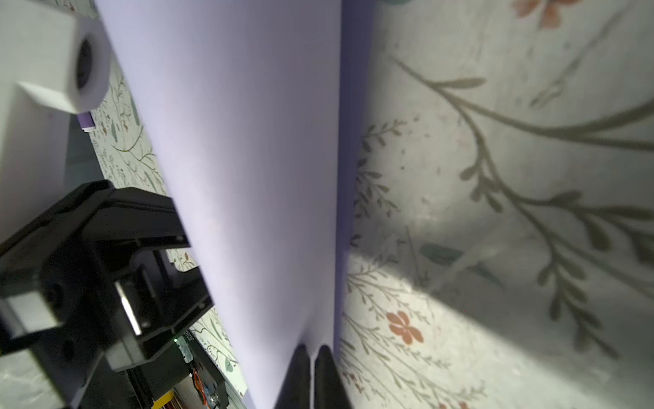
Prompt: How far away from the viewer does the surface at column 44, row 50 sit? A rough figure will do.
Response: Depth: 8 cm.

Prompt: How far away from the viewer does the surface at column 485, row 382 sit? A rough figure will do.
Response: Depth: 10 cm.

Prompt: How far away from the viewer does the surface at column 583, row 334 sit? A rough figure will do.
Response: Depth: 7 cm.

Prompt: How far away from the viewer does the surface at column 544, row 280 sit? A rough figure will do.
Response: Depth: 8 cm.

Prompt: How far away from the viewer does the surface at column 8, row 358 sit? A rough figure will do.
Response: Depth: 8 cm.

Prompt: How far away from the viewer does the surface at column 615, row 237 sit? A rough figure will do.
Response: Depth: 6 cm.

